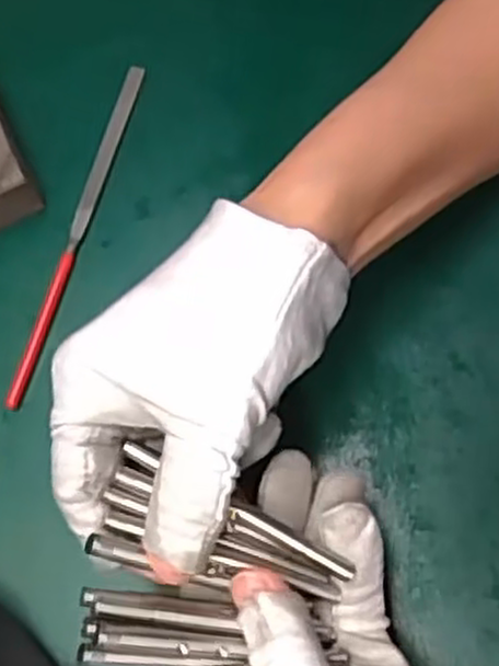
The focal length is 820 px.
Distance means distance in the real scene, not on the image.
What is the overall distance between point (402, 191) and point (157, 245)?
0.395ft

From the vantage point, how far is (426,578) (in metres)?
0.293

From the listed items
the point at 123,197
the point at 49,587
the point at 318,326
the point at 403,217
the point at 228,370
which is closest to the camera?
the point at 228,370

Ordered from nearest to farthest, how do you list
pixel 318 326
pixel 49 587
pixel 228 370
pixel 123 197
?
pixel 228 370 < pixel 318 326 < pixel 49 587 < pixel 123 197

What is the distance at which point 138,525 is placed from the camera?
0.239 metres

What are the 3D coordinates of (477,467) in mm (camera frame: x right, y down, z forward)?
(85, 50, 302)

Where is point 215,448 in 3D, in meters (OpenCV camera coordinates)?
(-0.009, 0.032, 0.226)

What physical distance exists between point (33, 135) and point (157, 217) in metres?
0.067

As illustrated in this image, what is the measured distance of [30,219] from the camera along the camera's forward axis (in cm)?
35.2

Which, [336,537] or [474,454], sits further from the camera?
[474,454]

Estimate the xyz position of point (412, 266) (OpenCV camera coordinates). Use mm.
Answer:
(64, -26, 321)

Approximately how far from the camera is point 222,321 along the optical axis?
0.749 ft

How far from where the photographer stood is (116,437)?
0.787ft

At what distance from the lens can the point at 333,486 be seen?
10.10 inches

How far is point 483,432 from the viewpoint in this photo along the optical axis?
306 millimetres

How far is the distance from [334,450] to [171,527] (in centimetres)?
9.9

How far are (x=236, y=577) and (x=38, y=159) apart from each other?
208mm

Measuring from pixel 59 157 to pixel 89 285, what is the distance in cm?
6.2

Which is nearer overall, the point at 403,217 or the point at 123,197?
the point at 403,217

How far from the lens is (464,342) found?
12.38 inches

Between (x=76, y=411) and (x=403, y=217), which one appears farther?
(x=403, y=217)

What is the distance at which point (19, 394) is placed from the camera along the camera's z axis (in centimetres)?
32.6
